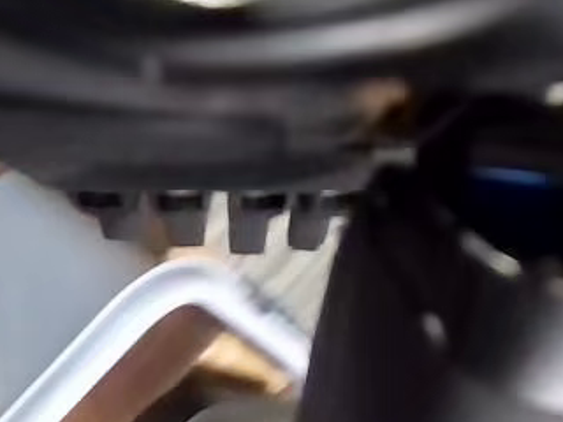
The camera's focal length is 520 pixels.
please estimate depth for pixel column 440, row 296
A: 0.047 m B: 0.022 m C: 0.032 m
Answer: A
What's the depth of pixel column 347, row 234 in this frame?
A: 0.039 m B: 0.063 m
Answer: B
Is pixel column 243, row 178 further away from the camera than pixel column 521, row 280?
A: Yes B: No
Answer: A
